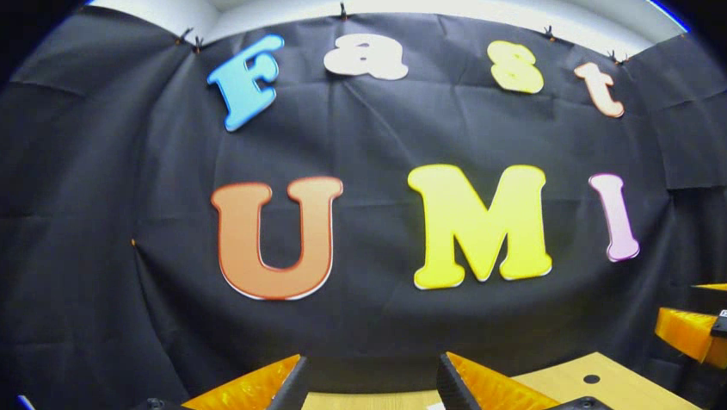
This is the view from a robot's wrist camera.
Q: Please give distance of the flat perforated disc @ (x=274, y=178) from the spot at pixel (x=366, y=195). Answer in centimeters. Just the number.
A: Not in view.
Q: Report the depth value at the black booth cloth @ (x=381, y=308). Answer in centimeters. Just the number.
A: 50.2
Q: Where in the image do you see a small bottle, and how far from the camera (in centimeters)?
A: Not in the image.
